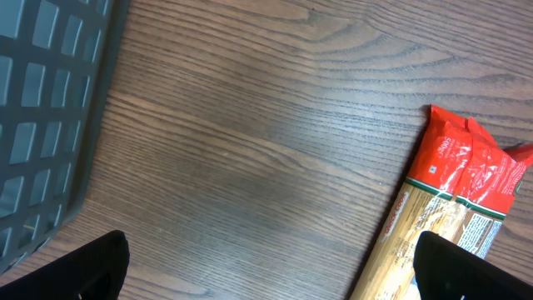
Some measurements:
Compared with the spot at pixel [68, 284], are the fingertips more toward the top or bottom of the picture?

Top

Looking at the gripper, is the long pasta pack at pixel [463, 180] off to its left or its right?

Right

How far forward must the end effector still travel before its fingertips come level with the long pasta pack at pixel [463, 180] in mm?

114 mm

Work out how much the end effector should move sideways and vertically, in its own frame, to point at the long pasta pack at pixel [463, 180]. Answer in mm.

Right by 159 mm, down by 45 mm

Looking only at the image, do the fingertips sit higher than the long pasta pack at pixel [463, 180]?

No

